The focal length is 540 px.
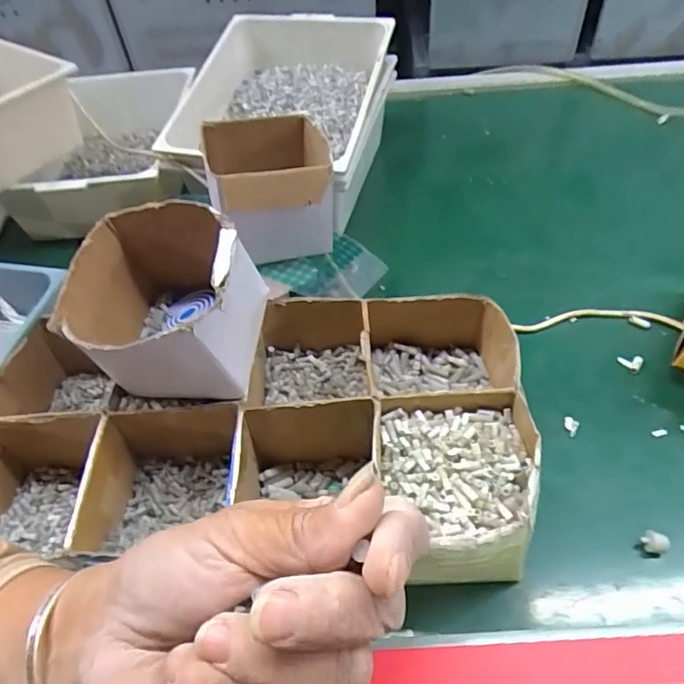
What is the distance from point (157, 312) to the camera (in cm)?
56.4

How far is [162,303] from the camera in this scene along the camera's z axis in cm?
56.8

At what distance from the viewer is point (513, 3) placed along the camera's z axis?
3.375 ft

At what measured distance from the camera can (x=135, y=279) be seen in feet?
1.835

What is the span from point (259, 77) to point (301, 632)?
0.945 m

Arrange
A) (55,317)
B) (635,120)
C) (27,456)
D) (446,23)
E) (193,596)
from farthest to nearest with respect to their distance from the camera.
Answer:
(446,23), (635,120), (27,456), (55,317), (193,596)

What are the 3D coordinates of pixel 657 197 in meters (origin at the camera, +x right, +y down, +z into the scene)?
(0.623, -0.285, 1.063)

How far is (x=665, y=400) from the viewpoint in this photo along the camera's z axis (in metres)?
0.606

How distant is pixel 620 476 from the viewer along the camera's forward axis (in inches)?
22.49

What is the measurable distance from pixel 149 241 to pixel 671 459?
0.580 m

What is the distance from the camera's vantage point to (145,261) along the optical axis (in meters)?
0.548

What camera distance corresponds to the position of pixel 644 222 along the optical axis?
110.7cm

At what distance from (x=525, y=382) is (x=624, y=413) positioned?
11.0 cm

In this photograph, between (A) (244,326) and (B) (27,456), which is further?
(B) (27,456)

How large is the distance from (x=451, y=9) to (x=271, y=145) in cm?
61.5

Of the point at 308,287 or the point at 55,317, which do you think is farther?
the point at 308,287

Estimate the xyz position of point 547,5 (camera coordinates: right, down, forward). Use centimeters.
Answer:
(40.4, -66.1, 105.8)

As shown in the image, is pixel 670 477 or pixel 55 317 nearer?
pixel 55 317

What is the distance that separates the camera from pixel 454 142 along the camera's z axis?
1.039m

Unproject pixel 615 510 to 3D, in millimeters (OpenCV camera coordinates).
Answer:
(282, 173, 555)

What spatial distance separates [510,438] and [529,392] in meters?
0.149

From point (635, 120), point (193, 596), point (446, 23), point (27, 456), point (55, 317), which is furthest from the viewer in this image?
point (446, 23)

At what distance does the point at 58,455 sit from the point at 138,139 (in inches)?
26.42
